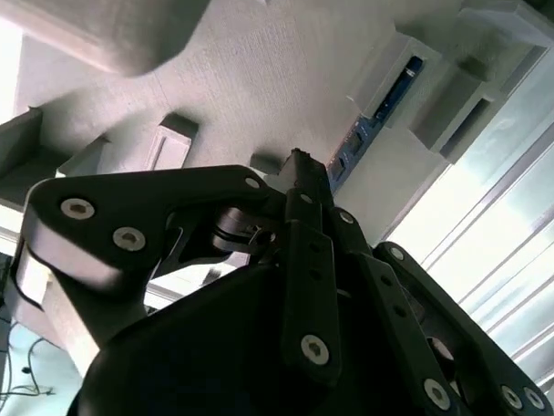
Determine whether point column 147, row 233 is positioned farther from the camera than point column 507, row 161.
No.
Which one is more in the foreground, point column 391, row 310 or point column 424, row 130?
Point column 391, row 310.
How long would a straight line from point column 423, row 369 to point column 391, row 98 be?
11.1 cm.
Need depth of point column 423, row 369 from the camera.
7.3 cm.
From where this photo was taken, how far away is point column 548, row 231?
21.7 cm.
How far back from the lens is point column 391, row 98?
14.9 cm.
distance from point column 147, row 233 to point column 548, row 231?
23.7 cm.
